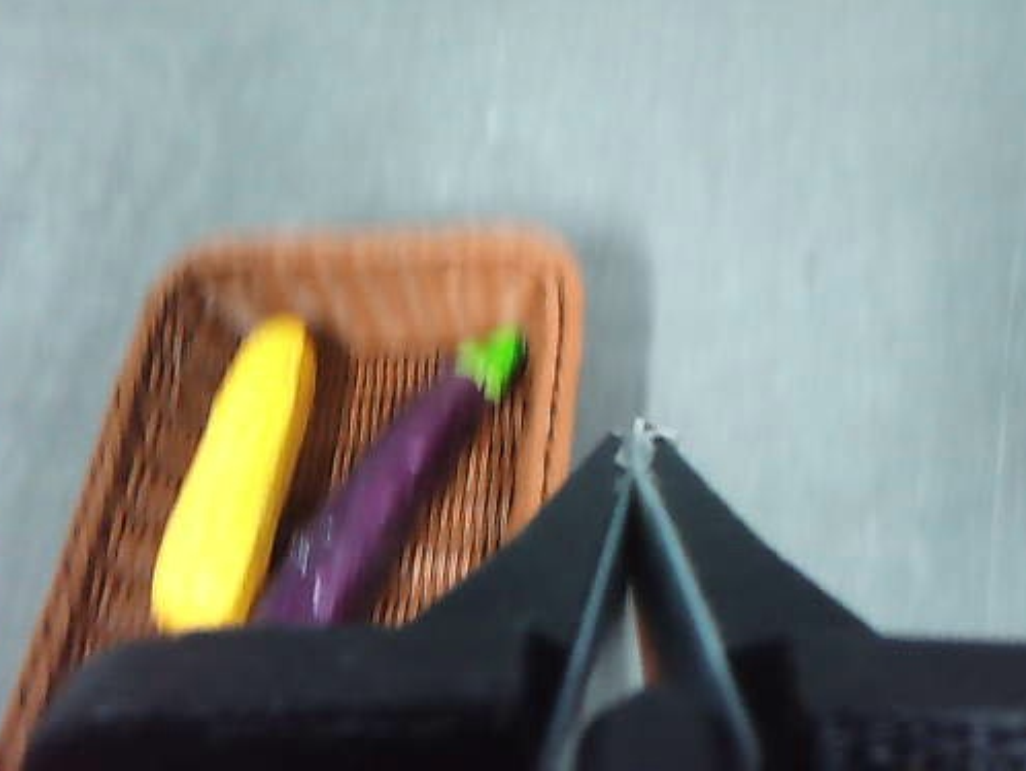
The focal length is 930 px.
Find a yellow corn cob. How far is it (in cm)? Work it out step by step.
Position in the image: (209, 574)
Edges: (192, 463), (287, 490)
Span in the image = √((287 - 192)² + (490 - 463)²) = 99 px
True span ≈ 4.0 cm
Depth = focal length × true span / span in the image = 930 × 4.0 / 99 = 37.6 cm
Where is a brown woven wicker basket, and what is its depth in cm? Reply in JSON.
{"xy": [388, 302], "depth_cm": 41.6}
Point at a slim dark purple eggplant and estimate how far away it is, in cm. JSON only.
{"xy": [328, 580], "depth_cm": 34.4}
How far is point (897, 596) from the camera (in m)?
0.369
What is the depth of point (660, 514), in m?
0.103
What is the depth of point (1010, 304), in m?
0.421
